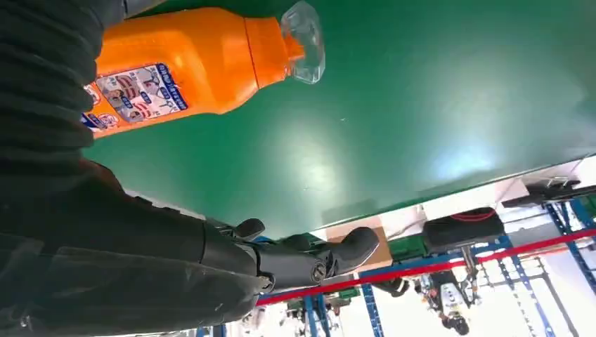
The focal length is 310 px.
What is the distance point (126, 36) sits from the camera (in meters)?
0.22

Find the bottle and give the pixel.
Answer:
(190, 63)
